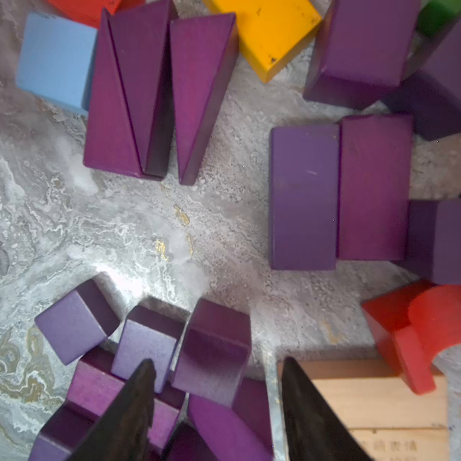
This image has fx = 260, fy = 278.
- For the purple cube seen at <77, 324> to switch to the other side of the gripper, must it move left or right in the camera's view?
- right
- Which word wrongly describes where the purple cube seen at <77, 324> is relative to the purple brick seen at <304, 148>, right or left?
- right
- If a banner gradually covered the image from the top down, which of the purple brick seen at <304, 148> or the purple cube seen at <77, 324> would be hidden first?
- the purple brick
